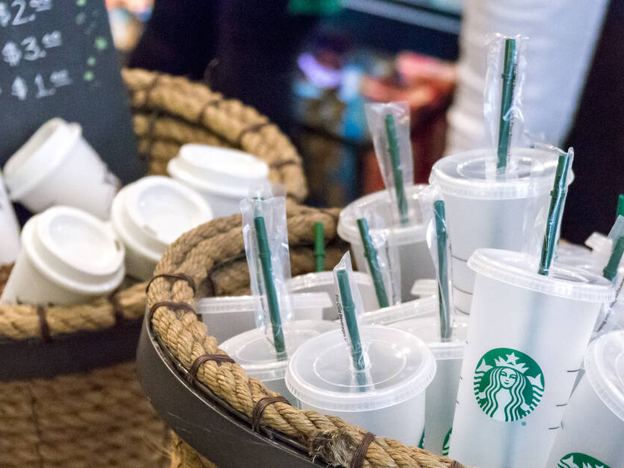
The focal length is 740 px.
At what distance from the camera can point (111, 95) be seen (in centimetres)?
137

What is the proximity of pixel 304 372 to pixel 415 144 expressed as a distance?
1.58 meters

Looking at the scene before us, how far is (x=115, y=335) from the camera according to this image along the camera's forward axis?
37.9 inches

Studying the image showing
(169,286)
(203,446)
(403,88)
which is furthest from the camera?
(403,88)

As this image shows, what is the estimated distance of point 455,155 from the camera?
32.5 inches

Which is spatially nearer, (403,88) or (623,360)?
(623,360)

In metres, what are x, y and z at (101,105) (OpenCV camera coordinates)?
(-0.38, -0.23, 1.36)

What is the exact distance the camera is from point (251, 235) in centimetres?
77

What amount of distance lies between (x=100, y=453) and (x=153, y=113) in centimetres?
73

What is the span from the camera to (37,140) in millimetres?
1270

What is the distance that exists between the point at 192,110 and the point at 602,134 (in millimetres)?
847

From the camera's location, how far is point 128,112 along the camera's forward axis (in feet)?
4.60

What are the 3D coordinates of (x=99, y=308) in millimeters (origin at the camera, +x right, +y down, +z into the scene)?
(-267, 94, 956)

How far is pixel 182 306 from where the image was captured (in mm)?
747

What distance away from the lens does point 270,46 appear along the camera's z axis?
2.15 metres

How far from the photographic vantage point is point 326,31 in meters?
2.35

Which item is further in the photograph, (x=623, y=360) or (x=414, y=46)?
(x=414, y=46)

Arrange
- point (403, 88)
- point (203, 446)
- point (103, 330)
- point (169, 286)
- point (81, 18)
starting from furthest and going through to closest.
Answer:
1. point (403, 88)
2. point (81, 18)
3. point (103, 330)
4. point (169, 286)
5. point (203, 446)

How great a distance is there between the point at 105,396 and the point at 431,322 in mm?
459

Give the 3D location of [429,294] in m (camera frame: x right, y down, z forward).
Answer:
(0.14, 0.07, 0.86)

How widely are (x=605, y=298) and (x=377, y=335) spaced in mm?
227

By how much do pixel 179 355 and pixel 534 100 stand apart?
1.04 meters
